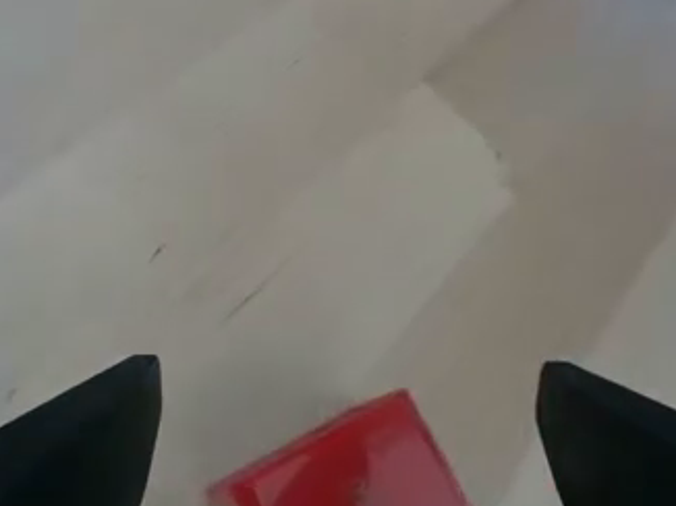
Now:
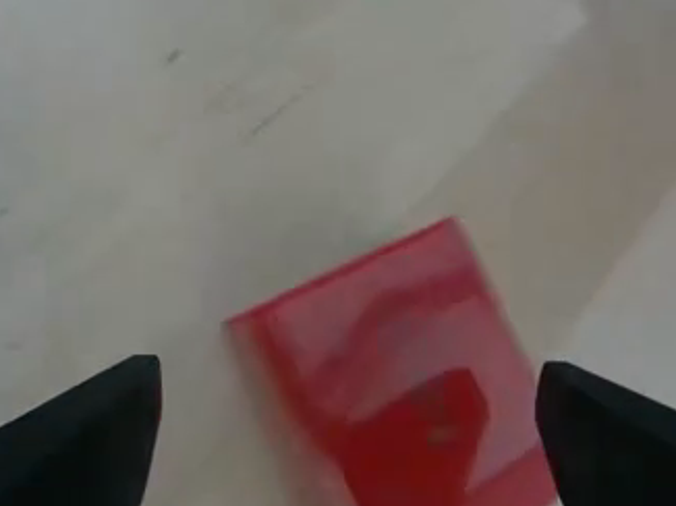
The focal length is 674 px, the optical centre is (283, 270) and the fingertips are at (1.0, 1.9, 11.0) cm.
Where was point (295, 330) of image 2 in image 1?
[270, 493]
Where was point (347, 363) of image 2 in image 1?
out of view
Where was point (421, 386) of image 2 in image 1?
out of view
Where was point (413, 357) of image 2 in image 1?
out of view
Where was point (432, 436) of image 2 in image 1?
out of view
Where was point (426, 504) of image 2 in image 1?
out of view
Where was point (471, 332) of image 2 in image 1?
[427, 493]
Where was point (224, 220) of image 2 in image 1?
[205, 392]
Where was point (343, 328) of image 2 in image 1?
[313, 489]
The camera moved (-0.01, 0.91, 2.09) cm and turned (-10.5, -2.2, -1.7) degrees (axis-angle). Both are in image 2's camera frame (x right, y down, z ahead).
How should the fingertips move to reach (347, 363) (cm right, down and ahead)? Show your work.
Same point in image 1: out of view, so can't triangulate
Estimated depth ≈ 11.5 cm
Right of the camera = (x − centre x) × depth / focal length = (347 − 283) × 11.5 / 674 = 1.1 cm
Down from the camera = (y − centre y) × depth / focal length = (363 − 270) × 11.5 / 674 = 1.6 cm
From the fingertips = (right, down, depth) − fingertips = (1.1, 1.6, 11.5) − (1.0, 1.9, 11.0) = (0.1, -0.3, 0.5) cm
Between the fingers? maybe
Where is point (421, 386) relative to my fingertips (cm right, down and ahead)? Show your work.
Same point in image 1: out of view, so can't triangulate
Estimated depth ≈ 11.8 cm
Right of the camera = (x − centre x) × depth / focal length = (421 − 283) × 11.8 / 674 = 2.4 cm
Down from the camera = (y − centre y) × depth / focal length = (386 − 270) × 11.8 / 674 = 2.0 cm
From the fingertips = (right, down, depth) − fingertips = (2.4, 2.0, 11.8) − (1.0, 1.9, 11.0) = (1.4, 0.1, 0.8) cm
Between the fingers? maybe
